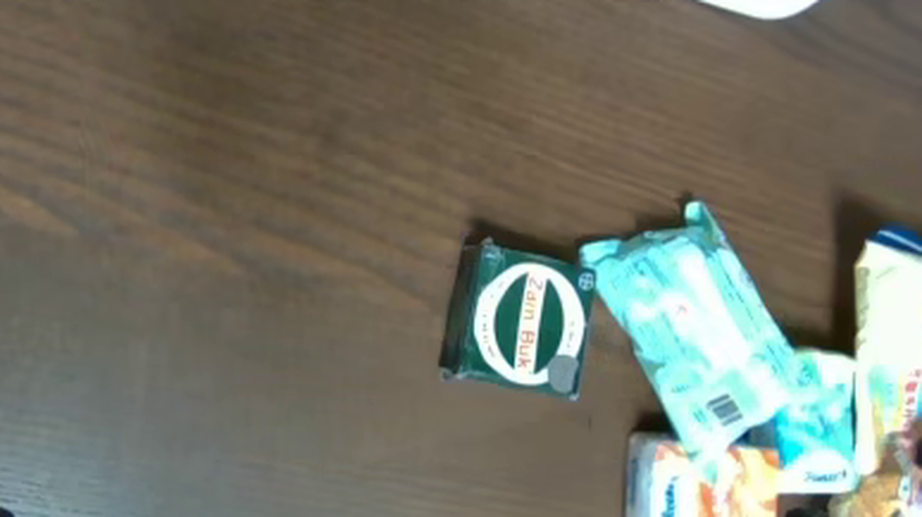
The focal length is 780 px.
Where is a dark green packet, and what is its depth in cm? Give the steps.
Position in the image: (522, 294)
Opposite edges: (452, 306), (586, 329)
Apparent size = √((586 - 452)² + (329 - 306)²) = 136 px
Physical size ≈ 6.4 cm
Distance from the camera = focal length · physical size / apparent size = 780 · 6.4 / 136 = 36.7 cm
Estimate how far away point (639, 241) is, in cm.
39.0
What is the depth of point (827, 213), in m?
0.446
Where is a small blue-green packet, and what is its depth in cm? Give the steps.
Position in the image: (677, 291)
Opposite edges: (646, 234), (753, 425)
Apparent size = √((753 - 646)² + (425 - 234)²) = 219 px
Physical size ≈ 10.5 cm
Distance from the camera = focal length · physical size / apparent size = 780 · 10.5 / 219 = 37.4 cm
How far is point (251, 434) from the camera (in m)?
0.344
